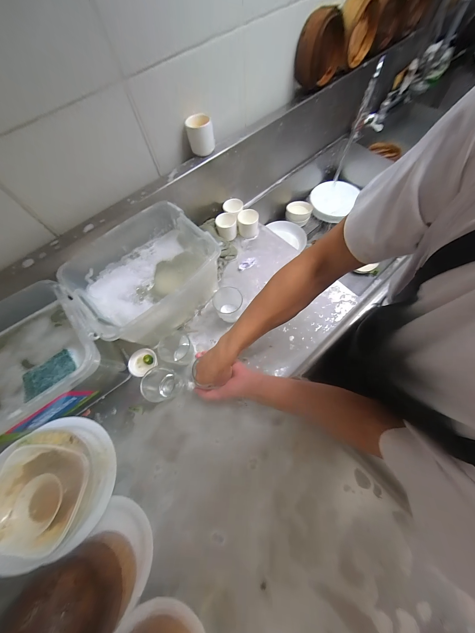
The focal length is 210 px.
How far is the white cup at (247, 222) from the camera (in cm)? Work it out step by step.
Edge pixels: (247, 208), (247, 239)
Real span: about 10.2 cm
Apparent span = 239 - 208 = 31 px
Distance = focal length * real span / apparent span = 210 * 10.2 / 31 = 69.1 cm
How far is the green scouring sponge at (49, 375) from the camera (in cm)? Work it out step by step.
Edge pixels: (23, 389), (72, 358)
Real span: about 12.0 cm
Apparent span = sqrt((72 - 23)^2 + (389 - 358)^2) = 58 px
Distance = focal length * real span / apparent span = 210 * 12.0 / 58 = 43.4 cm
